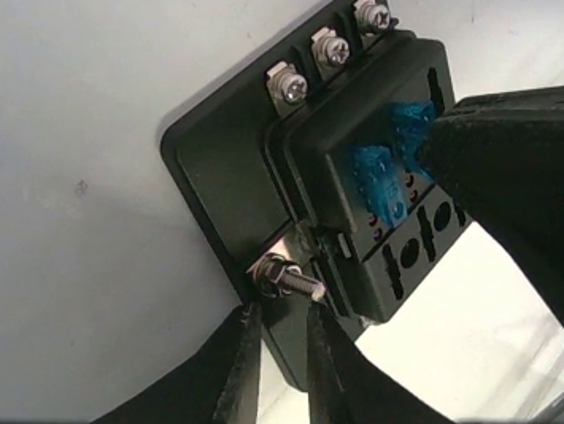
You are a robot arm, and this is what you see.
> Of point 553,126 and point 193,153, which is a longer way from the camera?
Point 193,153
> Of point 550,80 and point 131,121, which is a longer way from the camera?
Point 550,80
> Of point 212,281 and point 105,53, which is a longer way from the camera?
Point 212,281
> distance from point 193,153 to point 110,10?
~3.0 centimeters
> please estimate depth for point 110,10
~11.2 centimeters
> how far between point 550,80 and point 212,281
~16.5 centimeters
